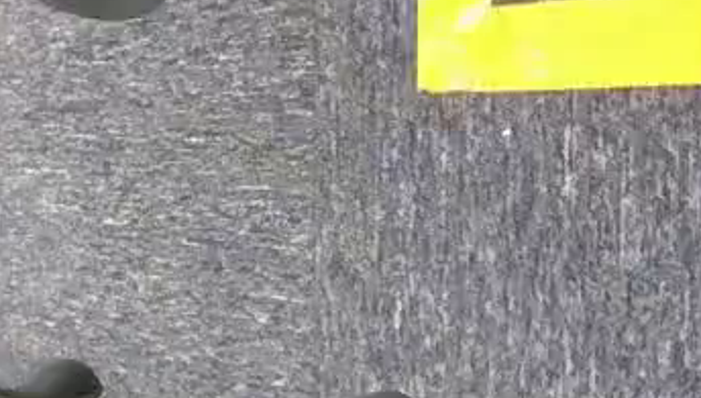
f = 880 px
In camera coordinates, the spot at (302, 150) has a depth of 0.771 meters.
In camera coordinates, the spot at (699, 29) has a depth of 0.586 meters.
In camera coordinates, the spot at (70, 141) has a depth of 0.959 meters.
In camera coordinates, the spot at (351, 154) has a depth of 0.740 meters.
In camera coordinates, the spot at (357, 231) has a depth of 0.741 meters.
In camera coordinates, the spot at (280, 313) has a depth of 0.795 meters.
